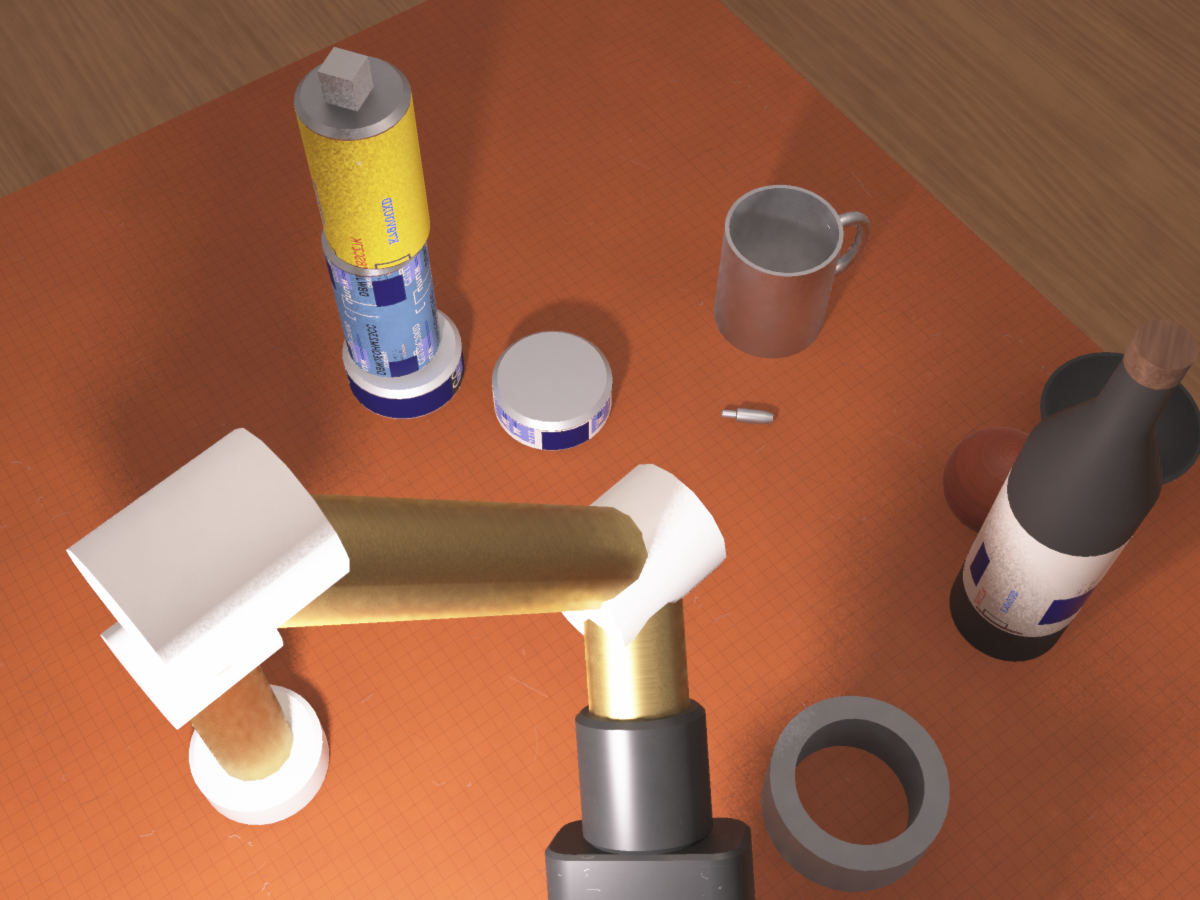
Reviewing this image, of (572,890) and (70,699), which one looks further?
(70,699)

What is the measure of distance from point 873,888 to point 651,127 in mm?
630

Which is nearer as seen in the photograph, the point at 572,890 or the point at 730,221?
the point at 572,890

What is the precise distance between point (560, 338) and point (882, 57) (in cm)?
148.0

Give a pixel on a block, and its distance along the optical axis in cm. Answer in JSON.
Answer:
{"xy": [345, 79], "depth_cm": 76.4}

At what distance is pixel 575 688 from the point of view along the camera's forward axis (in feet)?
2.962

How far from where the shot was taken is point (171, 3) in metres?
2.336

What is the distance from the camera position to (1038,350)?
3.428ft

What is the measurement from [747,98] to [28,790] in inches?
29.95

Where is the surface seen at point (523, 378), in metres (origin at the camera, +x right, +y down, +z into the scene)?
(-0.054, -0.050, 0.985)

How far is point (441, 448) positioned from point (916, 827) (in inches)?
16.21

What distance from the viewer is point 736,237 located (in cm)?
102.4

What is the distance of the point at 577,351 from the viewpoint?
99.8 cm

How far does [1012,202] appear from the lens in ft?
6.972

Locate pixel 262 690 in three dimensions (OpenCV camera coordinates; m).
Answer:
(-0.184, 0.131, 0.767)

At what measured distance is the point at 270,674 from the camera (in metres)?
0.906

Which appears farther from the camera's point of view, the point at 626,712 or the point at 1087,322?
the point at 1087,322

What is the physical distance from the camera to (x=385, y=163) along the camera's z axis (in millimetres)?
801
